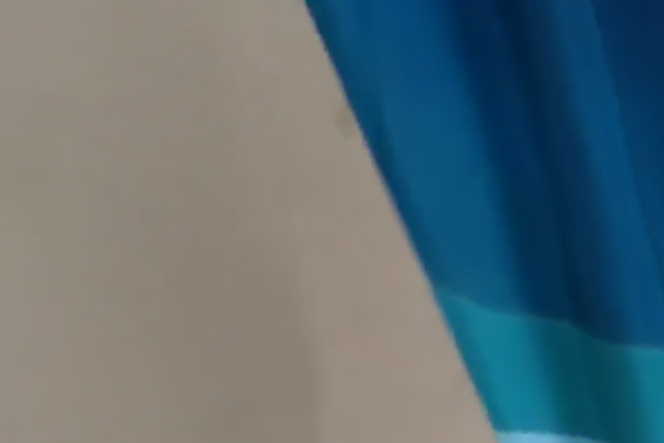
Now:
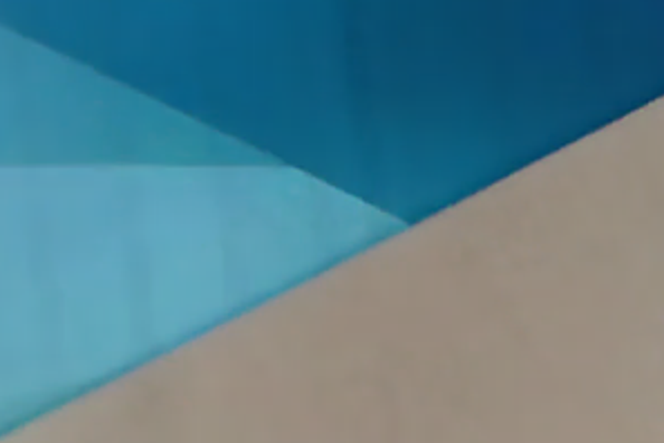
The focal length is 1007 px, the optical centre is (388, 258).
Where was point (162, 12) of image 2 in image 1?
out of view
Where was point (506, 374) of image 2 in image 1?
out of view
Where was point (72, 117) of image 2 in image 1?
out of view
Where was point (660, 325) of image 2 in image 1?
[95, 72]
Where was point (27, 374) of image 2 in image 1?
out of view
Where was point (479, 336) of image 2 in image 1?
out of view
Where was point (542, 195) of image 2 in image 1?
out of view
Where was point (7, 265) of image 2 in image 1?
out of view
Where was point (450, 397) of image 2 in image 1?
out of view
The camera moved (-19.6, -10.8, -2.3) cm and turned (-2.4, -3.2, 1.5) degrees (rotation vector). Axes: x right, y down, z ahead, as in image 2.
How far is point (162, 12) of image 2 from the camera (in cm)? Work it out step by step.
Match in image 1: out of view, so can't triangulate
Depth ~ 42.3 cm
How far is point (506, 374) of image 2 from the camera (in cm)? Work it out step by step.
Match in image 1: out of view, so can't triangulate
Depth ~ 40.2 cm
